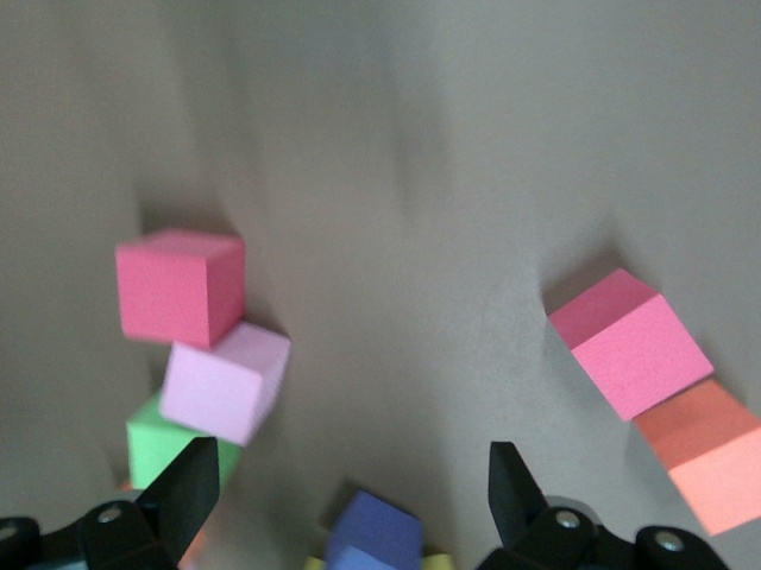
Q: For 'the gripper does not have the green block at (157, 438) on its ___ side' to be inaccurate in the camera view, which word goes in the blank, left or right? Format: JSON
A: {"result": "left"}
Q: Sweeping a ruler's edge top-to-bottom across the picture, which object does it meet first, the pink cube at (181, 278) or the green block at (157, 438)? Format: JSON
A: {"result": "the pink cube"}
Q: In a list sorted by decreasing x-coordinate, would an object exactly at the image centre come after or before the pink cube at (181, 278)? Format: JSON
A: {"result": "before"}
